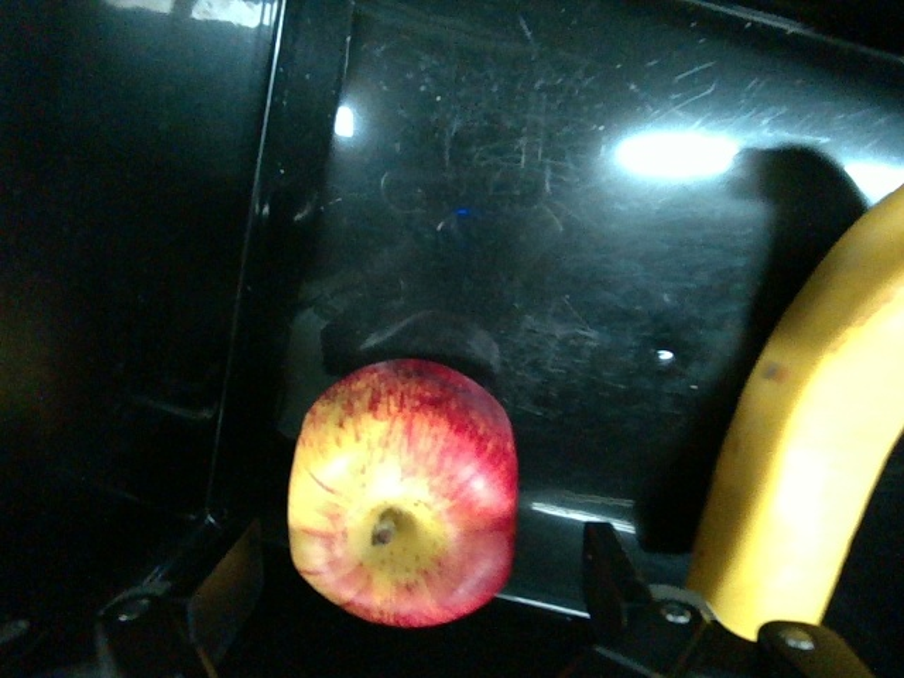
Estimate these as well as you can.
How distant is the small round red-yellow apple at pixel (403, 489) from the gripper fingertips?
0.039 m
